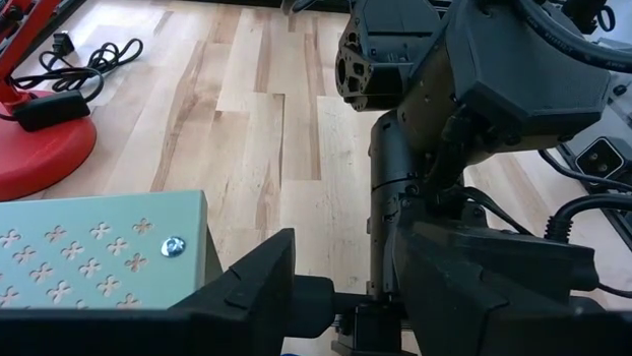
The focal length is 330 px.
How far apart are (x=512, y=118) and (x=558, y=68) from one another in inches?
1.16

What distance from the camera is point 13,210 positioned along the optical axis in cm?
13.4

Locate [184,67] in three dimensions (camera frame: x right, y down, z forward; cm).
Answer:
(-19.2, -16.1, 48.0)

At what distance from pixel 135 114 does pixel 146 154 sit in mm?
75

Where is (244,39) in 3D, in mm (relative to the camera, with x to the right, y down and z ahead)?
(-120, -231, 550)

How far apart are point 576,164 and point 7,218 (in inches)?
20.49

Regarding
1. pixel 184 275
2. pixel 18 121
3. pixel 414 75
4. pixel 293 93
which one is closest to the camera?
pixel 184 275

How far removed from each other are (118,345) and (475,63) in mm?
139

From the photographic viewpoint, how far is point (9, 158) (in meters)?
0.308

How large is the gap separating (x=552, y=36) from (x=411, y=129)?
7.6 centimetres

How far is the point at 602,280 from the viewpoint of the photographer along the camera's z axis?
0.309 m

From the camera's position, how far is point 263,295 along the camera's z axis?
2.54 inches

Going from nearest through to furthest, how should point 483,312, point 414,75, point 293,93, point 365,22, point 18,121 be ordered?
point 483,312, point 414,75, point 365,22, point 18,121, point 293,93

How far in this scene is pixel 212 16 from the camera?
0.592 m

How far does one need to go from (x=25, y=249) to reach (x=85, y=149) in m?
0.267

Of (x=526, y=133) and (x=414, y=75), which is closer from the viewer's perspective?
(x=526, y=133)

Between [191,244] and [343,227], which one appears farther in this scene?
[343,227]

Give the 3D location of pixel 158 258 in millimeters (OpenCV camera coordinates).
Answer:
(-61, 31, 125)

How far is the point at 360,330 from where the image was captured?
0.155 meters

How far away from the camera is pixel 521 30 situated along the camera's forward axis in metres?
0.134

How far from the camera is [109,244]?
12.8 centimetres

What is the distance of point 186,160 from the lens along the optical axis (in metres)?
0.361

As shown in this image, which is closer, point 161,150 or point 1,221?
point 1,221
